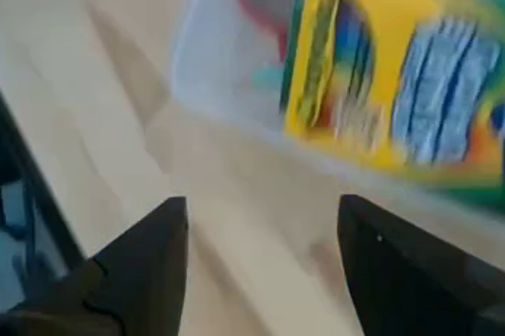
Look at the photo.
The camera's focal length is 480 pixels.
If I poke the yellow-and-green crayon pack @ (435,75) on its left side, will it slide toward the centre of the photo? no
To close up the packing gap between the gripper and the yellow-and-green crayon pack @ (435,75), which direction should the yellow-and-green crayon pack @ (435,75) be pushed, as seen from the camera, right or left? left
